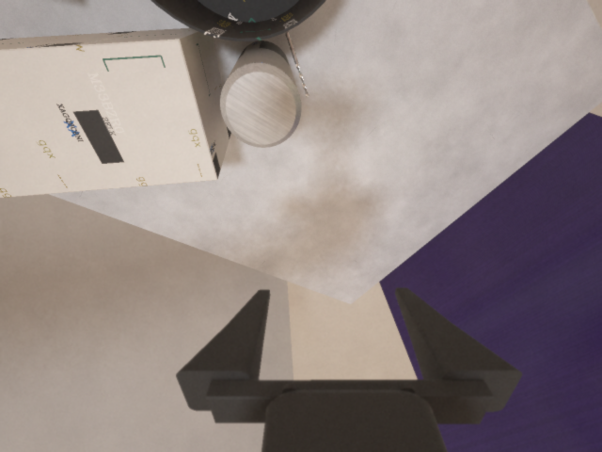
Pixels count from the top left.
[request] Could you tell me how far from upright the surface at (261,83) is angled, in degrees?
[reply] About 90 degrees
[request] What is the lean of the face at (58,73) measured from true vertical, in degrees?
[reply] About 90 degrees
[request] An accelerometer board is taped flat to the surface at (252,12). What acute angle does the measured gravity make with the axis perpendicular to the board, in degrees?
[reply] About 0 degrees
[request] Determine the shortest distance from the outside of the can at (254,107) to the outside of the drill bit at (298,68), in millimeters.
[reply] About 6 mm
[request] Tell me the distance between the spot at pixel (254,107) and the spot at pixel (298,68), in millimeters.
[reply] About 137 mm
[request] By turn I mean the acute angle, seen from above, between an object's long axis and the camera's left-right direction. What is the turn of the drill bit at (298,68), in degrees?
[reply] About 70 degrees
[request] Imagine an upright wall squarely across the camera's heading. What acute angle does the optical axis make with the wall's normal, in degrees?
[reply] About 50 degrees
